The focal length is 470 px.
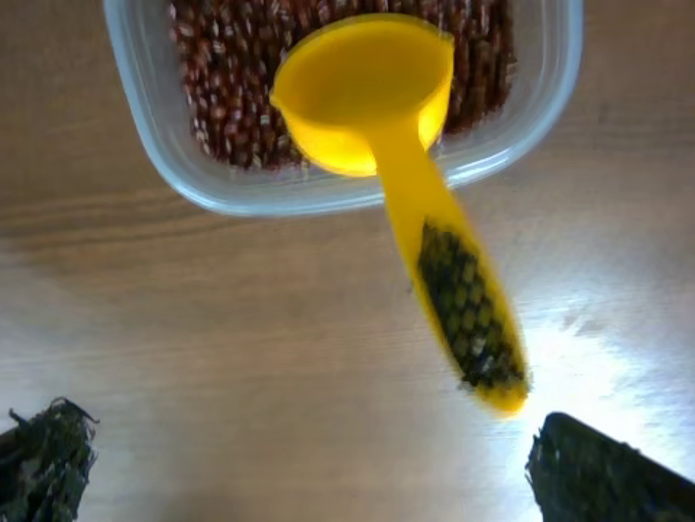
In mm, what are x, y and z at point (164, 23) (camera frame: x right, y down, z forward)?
(-73, -95, 182)

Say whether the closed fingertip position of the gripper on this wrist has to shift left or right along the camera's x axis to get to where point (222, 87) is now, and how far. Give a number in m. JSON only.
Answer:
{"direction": "left", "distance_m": 0.047}

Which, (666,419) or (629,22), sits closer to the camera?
(629,22)

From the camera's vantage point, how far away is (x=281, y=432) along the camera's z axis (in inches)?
11.77

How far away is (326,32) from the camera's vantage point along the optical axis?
18.6cm

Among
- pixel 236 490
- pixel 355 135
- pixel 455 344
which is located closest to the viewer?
pixel 455 344

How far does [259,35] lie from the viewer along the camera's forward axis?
193 millimetres

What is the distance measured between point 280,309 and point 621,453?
214 mm

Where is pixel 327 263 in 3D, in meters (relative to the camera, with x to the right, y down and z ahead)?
(-0.011, 0.001, 0.263)

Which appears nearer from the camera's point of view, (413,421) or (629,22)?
(629,22)

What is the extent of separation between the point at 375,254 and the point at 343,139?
4.19 inches

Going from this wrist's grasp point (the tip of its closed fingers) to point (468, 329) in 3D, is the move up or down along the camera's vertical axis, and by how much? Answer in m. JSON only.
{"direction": "up", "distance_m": 0.018}

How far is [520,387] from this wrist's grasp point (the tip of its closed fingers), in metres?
0.050

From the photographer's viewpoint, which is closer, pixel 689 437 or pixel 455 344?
pixel 455 344

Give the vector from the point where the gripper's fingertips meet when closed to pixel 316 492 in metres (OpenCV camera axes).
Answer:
(-0.015, 0.119, 0.217)

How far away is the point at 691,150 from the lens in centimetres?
23.6

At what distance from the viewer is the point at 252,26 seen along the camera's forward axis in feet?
0.627

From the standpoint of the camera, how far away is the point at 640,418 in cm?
28.0

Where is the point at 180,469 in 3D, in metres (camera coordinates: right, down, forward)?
(-0.115, 0.143, 0.314)

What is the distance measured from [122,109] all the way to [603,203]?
25.5cm

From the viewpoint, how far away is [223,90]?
19.7 cm

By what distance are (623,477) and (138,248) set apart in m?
0.257

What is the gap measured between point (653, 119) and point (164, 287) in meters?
0.271

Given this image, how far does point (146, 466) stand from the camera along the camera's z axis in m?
0.315

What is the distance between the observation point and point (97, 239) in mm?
267

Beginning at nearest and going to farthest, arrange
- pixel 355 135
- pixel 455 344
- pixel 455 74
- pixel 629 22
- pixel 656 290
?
pixel 455 344 < pixel 355 135 < pixel 455 74 < pixel 629 22 < pixel 656 290

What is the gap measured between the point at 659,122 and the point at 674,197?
0.038m
